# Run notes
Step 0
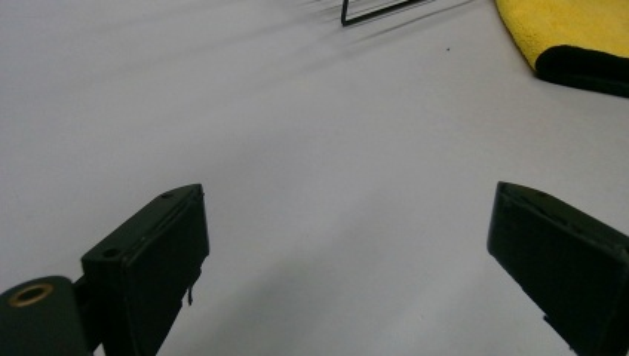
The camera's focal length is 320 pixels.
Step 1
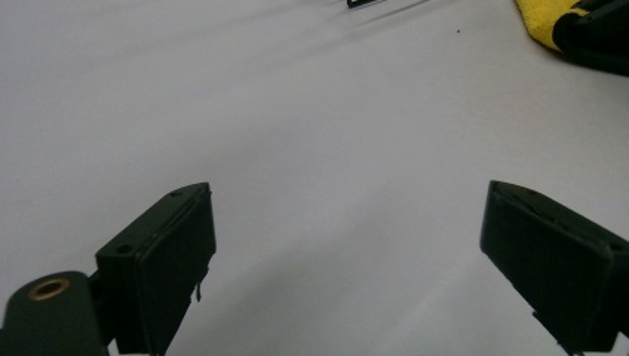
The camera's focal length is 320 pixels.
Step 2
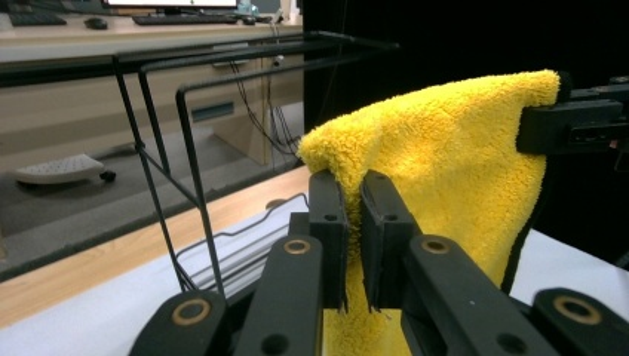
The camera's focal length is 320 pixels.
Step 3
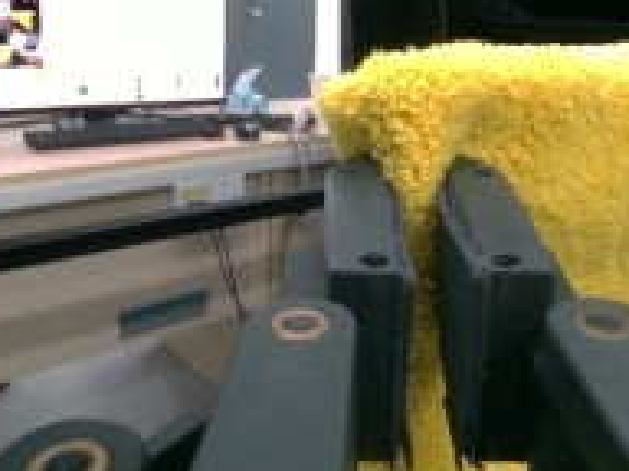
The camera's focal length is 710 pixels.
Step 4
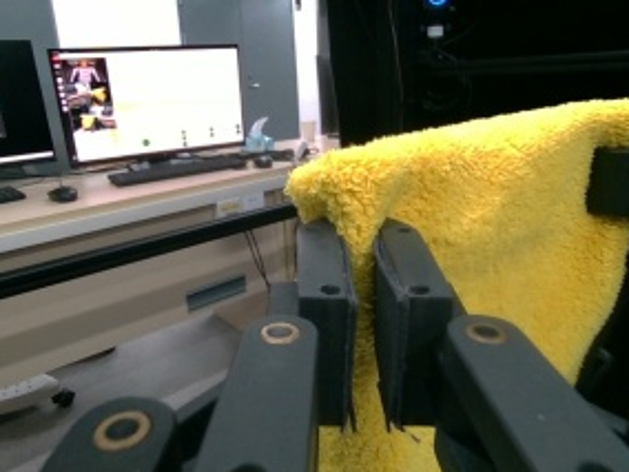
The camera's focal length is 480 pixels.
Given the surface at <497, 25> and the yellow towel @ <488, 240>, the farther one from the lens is the surface at <497, 25>.
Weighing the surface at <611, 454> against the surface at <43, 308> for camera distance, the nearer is the surface at <611, 454>.
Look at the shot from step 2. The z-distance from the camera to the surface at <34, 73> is seventy-seven centimetres.
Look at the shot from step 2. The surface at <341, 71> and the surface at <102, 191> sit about one hundred twenty-eight centimetres from each other.
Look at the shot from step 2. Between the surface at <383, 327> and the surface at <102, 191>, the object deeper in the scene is the surface at <102, 191>.
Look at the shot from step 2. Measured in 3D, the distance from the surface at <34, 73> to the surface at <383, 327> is one hundred one centimetres.
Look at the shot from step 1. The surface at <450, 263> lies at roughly fourteen centimetres from the camera.
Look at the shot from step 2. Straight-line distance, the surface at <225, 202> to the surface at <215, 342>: fifty-one centimetres.
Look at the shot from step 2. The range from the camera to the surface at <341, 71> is one hundred forty-six centimetres.
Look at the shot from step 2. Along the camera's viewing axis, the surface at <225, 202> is fifty-five centimetres out.
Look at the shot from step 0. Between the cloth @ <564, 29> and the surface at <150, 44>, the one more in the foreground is the surface at <150, 44>.
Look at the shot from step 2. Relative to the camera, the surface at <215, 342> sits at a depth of five centimetres.
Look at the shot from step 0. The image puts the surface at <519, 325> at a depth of fourteen centimetres.
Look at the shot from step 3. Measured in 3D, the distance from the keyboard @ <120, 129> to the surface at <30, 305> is forty-four centimetres.
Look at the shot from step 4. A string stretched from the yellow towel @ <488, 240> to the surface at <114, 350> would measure two hundred centimetres.
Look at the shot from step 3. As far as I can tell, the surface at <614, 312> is seven centimetres from the camera.
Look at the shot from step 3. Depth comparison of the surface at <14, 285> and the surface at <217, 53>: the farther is the surface at <217, 53>.
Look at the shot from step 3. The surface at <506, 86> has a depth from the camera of twelve centimetres.
